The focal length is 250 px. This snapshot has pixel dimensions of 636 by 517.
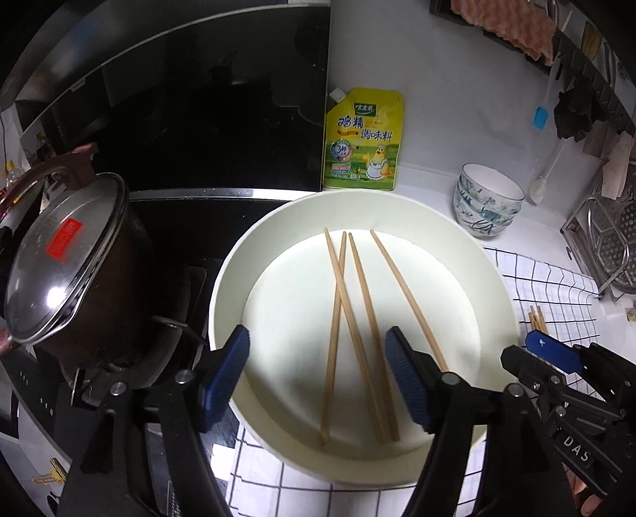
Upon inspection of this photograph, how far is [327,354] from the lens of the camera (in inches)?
8.47

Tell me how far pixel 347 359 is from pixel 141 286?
0.201m

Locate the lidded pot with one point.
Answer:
[67,270]

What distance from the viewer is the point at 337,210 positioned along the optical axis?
0.921ft

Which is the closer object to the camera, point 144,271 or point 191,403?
point 191,403

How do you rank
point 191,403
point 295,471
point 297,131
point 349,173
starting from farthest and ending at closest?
point 349,173 → point 297,131 → point 295,471 → point 191,403

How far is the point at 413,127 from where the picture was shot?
13.22 inches

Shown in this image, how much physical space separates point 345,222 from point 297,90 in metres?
0.182

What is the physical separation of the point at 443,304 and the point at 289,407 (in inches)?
7.80

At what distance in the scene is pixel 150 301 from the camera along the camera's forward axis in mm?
199

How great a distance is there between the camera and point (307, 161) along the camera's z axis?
33.0 centimetres

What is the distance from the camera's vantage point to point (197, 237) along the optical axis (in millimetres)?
323

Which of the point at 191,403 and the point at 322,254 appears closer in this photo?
the point at 191,403

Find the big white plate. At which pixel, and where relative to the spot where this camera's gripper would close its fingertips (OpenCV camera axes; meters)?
(254, 254), offset (-0.063, -0.047, 0.108)

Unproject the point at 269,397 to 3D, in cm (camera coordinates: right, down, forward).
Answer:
(-4.2, 11.4, 18.9)

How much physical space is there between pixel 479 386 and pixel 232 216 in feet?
1.291

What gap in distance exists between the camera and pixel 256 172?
1.148 ft

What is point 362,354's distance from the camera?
0.216 meters

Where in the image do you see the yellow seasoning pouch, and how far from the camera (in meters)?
(363, 139), 0.347 meters

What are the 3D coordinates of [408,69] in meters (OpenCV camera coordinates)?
(0.137, -0.296, 0.258)
